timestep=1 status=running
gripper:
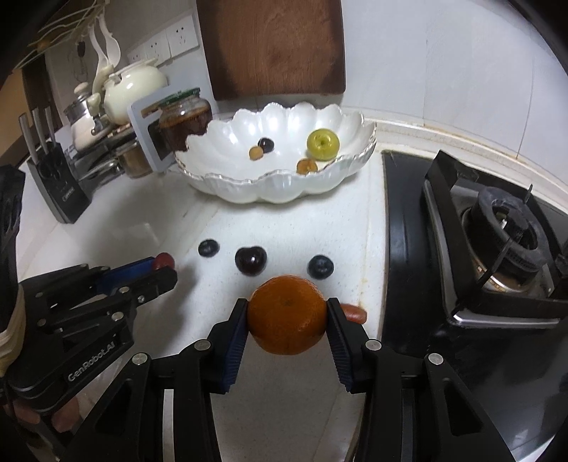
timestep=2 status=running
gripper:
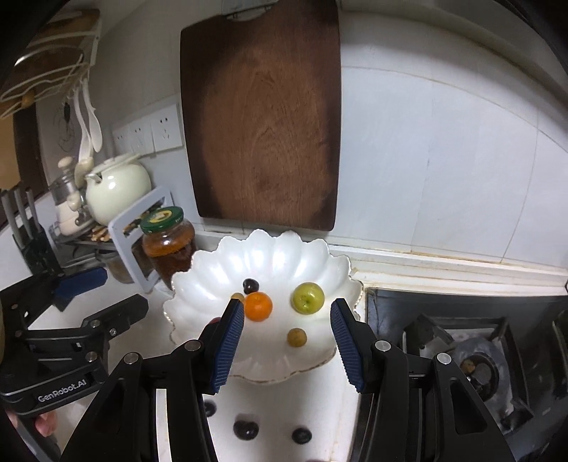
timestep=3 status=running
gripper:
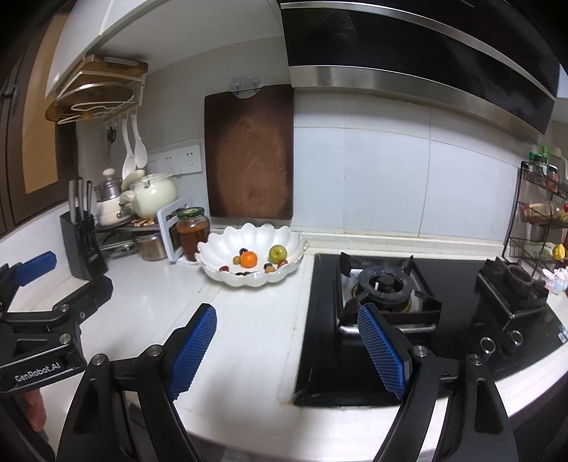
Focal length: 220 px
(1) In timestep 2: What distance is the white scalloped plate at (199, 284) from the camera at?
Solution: That's 348 millimeters.
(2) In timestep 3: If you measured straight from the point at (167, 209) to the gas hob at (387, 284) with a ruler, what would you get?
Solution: 584 millimeters
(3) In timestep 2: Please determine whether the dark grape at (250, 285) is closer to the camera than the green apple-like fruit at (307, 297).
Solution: no
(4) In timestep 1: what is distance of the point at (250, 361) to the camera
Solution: Roughly 149 millimeters from the viewpoint.
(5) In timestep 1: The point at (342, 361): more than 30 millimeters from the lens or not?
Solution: yes
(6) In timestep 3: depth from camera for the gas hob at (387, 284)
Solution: Somewhere near 400 millimeters.
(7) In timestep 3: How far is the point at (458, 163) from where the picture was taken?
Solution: 486 millimeters from the camera.
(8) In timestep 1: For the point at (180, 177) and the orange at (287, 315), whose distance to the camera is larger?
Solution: The point at (180, 177) is deeper.
